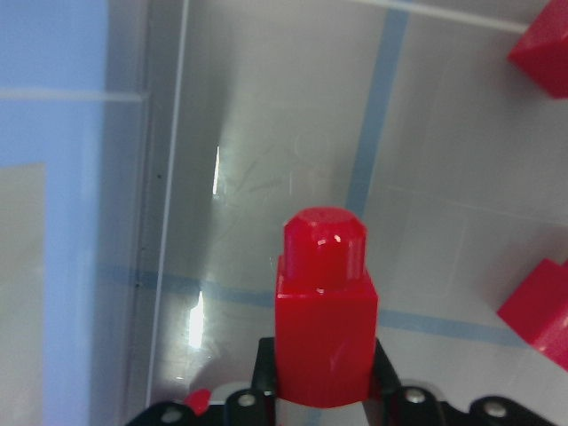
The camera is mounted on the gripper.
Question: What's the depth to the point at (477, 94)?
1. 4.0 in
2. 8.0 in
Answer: 2

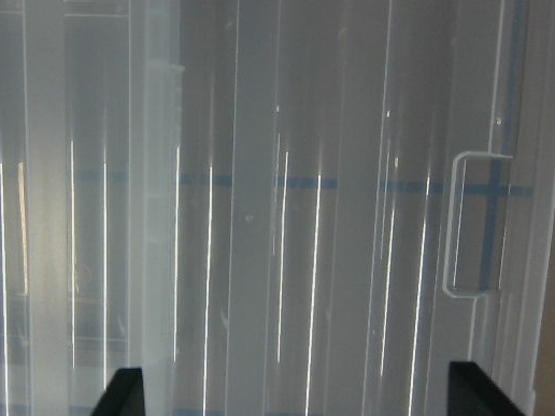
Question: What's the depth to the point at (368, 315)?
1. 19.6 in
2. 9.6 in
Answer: 1

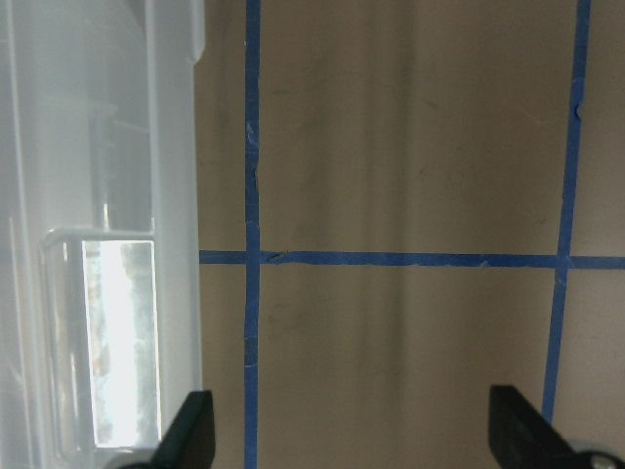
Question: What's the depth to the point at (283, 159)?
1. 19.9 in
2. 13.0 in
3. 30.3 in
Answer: 2

